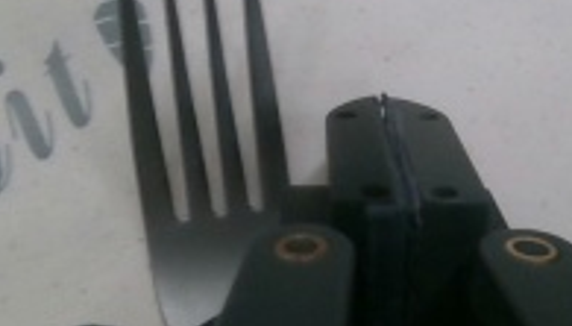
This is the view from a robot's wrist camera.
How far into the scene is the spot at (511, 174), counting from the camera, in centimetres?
The depth is 11 cm.
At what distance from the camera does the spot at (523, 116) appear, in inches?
It's roughly 5 in from the lens.
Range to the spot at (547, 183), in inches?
Roughly 4 in from the viewpoint.
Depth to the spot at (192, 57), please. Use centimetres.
Close to 11 cm.
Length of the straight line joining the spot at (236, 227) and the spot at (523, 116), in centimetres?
Looks like 6 cm.
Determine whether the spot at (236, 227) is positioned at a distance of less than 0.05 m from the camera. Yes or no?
no
